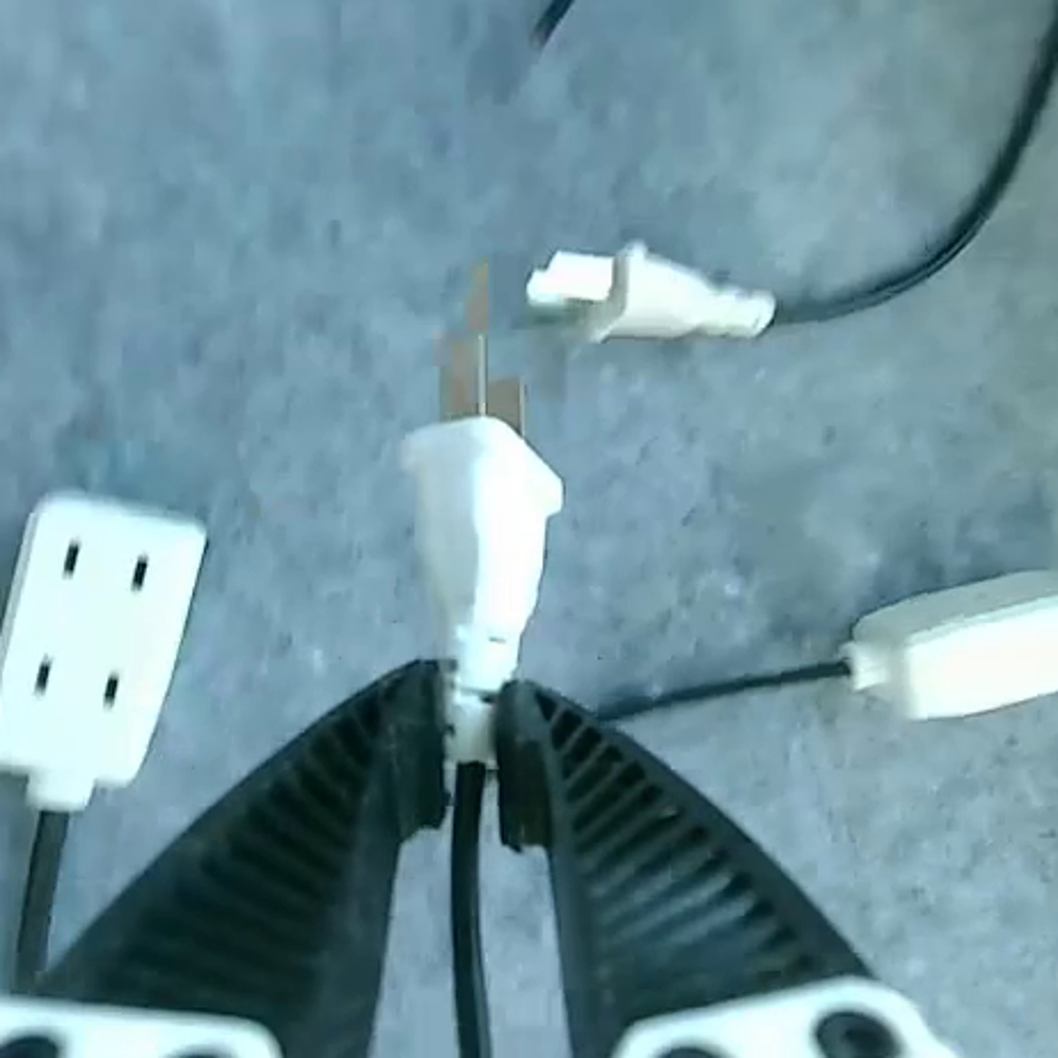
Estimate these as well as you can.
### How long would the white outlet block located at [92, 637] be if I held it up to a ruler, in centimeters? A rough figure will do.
Maybe 6 centimeters.

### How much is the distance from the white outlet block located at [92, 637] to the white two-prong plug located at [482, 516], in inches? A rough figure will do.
Best guess: 4 inches.

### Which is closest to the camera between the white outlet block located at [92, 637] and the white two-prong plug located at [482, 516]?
The white two-prong plug is nearer.

